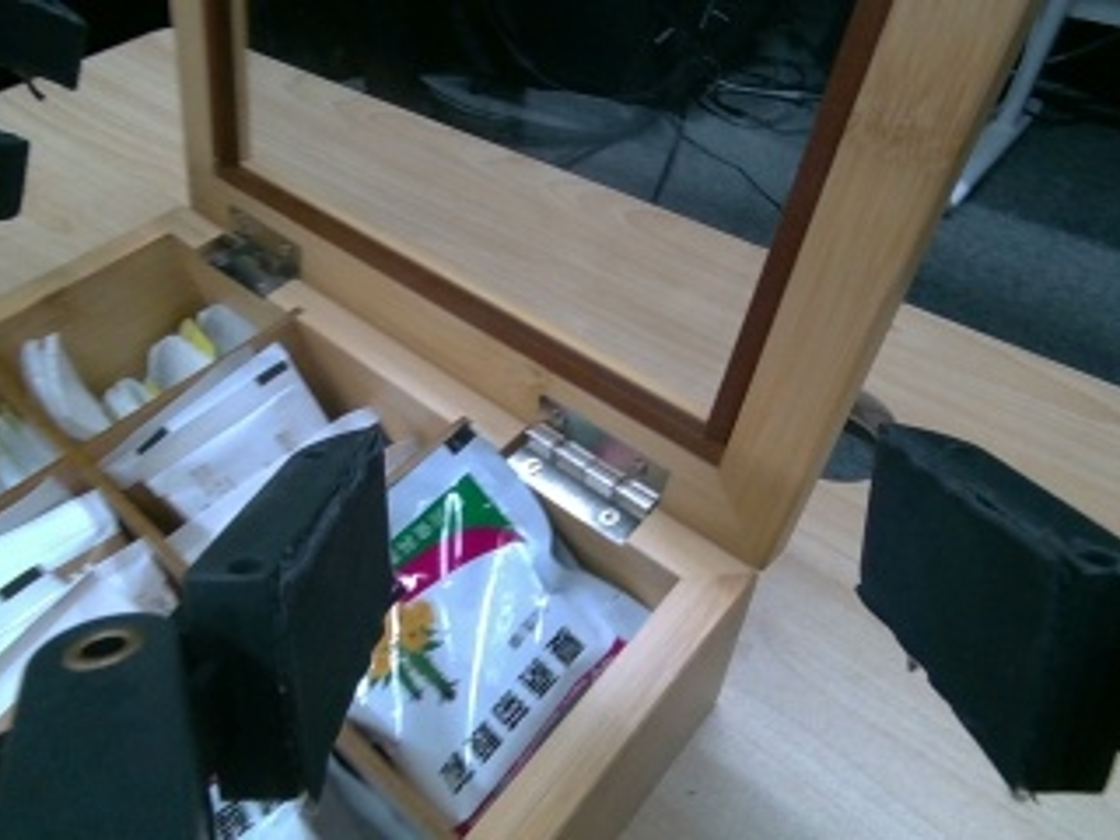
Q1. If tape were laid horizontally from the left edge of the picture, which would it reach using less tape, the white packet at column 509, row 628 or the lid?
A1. The white packet.

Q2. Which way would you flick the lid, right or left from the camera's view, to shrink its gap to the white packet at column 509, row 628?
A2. Left.

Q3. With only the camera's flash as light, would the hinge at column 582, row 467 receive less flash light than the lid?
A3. No.

